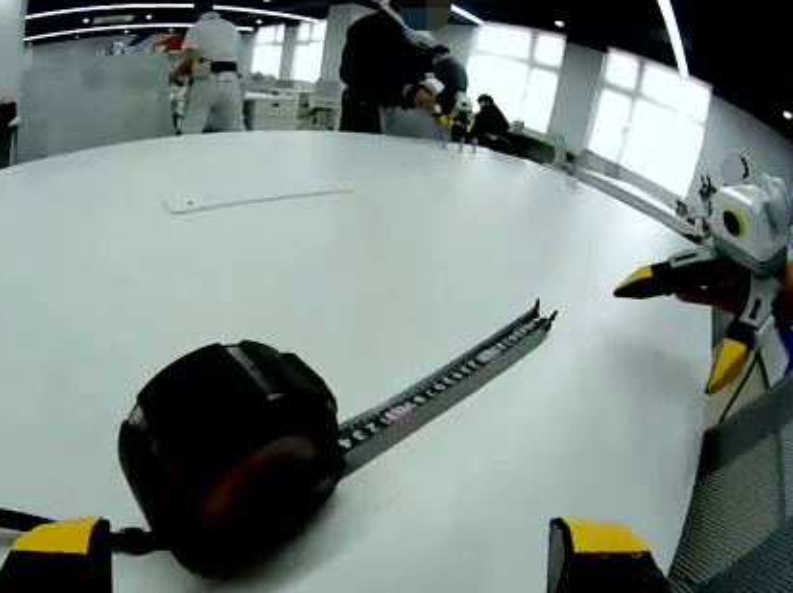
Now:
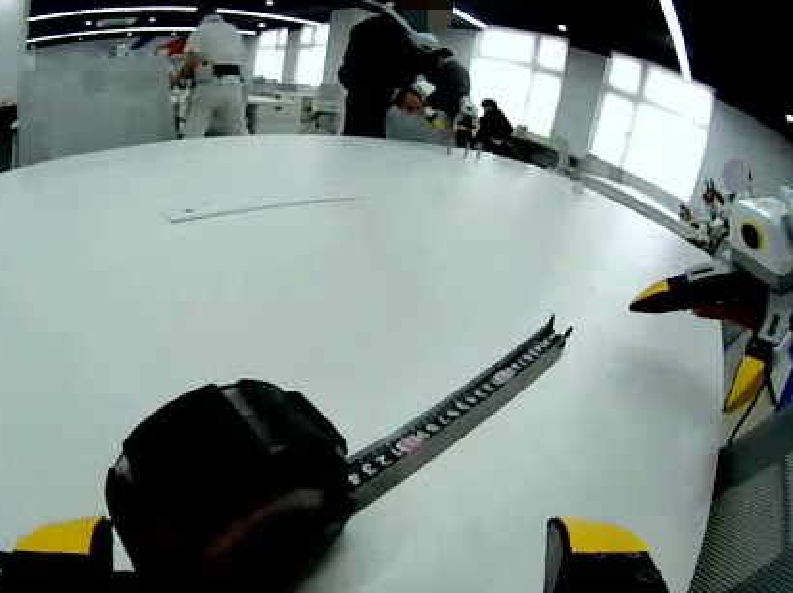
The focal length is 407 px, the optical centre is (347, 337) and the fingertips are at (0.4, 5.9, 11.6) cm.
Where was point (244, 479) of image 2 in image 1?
[245, 424]
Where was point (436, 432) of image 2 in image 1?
[423, 403]
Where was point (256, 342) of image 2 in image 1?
[254, 321]
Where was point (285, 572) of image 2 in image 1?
[279, 530]
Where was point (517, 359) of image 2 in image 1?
[502, 340]
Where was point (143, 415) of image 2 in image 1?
[155, 371]
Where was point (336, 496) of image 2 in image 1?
[328, 450]
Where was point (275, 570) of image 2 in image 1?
[270, 528]
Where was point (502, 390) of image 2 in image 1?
[487, 367]
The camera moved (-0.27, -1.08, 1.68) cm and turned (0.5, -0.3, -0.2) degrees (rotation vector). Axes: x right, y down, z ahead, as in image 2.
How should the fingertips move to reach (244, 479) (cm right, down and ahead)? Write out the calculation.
Match in image 1: (245, 424)
Lens distortion: too large to triangulate
Depth ≈ 10.0 cm
Right of the camera ≈ -2.7 cm
Down from the camera ≈ 3.7 cm
Offset = (right, down, depth) - fingertips = (-2.7, 3.7, 10.0) - (0.4, 5.9, 11.6) = (-3.1, -2.2, -1.6) cm
Between the fingers? no
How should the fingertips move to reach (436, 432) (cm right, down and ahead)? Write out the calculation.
Match in image 1: (423, 403)
Lens distortion: small
Without the rotation = (423, 403) rotated by (-0.5, 0.3, 0.2) degrees = (425, 407)
Shift in y = 407 - 432 = -25 px
Pixels from centre = 407 - 337 = 70 px
Depth = (focal length · move down - pixels from centre · move ahead) / shift = (407 · (-1.08) - 70 · 1.68) / (-25) = (-439.56 - 117.6) / (-25) = -557.16 / (-25) = 22.3 cm
Right of the camera ≈ 5.1 cm
Down from the camera ≈ 5.4 cm
Offset = (right, down, depth) - fingertips = (5.1, 5.4, 22.3) - (0.4, 5.9, 11.6) = (4.7, -0.5, 10.7) cm
Between the fingers? no
